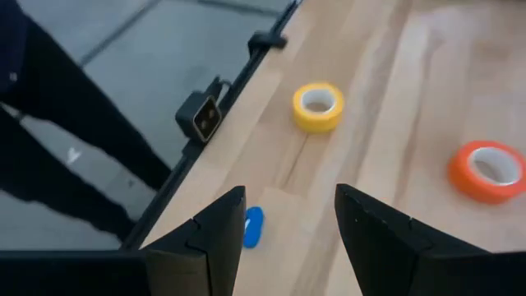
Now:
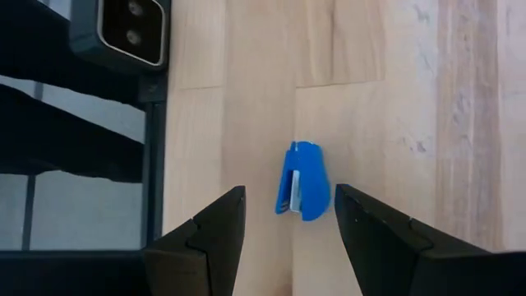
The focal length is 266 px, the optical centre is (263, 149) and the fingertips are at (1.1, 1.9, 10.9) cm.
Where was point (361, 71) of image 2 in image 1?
[298, 190]
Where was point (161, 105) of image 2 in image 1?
[191, 160]
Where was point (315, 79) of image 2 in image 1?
[276, 185]
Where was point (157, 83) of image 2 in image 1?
[197, 148]
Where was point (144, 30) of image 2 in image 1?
[208, 123]
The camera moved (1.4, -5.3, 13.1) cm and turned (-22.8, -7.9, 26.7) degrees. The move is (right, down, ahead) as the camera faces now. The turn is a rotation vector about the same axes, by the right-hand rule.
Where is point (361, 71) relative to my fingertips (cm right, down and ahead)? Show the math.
Same point in image 1: (298, 190)
Lens distortion: small
Corrected for the turn = (298, 190) rotated by (22.8, 7.9, -26.7) degrees = (327, 55)
Disparity in x = 327 - 361 = -34 px
Pixels from centre = 327 - 263 = 64 px
Depth = (focal length · move right - pixels from centre · move ahead) / disparity = (266 · 1.4 - 64 · 13.1) / (-34) = (372.4 - 838.4) / (-34) = -466 / (-34) = 13.7 cm
Right of the camera = (x - centre x) · depth / focal length = (361 - 263) · 13.7 / 266 = 5.0 cm
Down from the camera = (y - centre y) · depth / focal length = (71 - 149) · 13.7 / 266 = -4.0 cm
From the fingertips = (right, down, depth) - fingertips = (5.0, -4.0, 13.7) - (1.1, 1.9, 10.9) = (3.9, -5.9, 2.8) cm
Would closing now pinch that exact spot? no
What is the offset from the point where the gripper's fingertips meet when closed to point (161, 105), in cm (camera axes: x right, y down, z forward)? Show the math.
Same point in image 1: (191, 160)
Lens distortion: small
Corrected for the turn = (191, 160) rotated by (22.8, 7.9, -26.7) degrees = (214, 79)
Disparity in x = 214 - 161 = 53 px
Pixels from centre = 214 - 263 = -49 px
Depth = (focal length · move right - pixels from centre · move ahead) / disparity = (266 · 1.4 - (-49) · 13.1) / 53 = (372.4 - (-641.9)) / 53 = 1014.3 / 53 = 19.1 cm
Right of the camera = (x - centre x) · depth / focal length = (161 - 263) · 19.1 / 266 = -7.3 cm
Down from the camera = (y - centre y) · depth / focal length = (105 - 149) · 19.1 / 266 = -3.2 cm
From the fingertips = (right, down, depth) - fingertips = (-7.3, -3.2, 19.1) - (1.1, 1.9, 10.9) = (-8.4, -5.1, 8.2) cm
Would closing now pinch that exact spot? no
